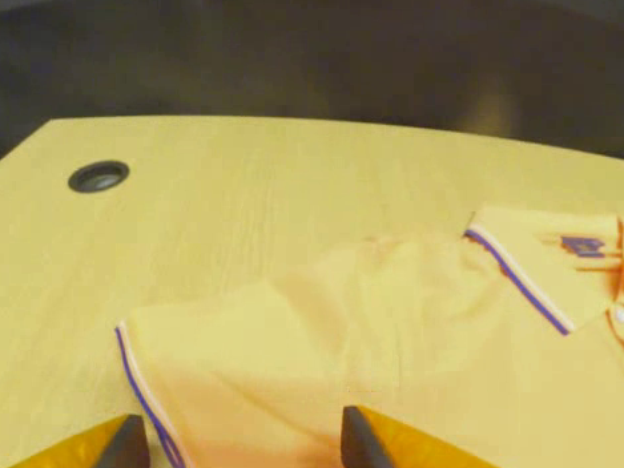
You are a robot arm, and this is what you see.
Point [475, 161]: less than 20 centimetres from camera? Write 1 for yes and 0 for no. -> 0
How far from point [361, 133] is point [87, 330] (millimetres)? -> 375 millimetres
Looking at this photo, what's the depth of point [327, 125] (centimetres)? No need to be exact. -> 49 centimetres
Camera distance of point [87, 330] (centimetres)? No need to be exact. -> 21 centimetres
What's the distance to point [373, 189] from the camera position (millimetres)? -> 366 millimetres
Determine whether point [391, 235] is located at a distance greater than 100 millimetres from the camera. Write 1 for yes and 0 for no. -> 1
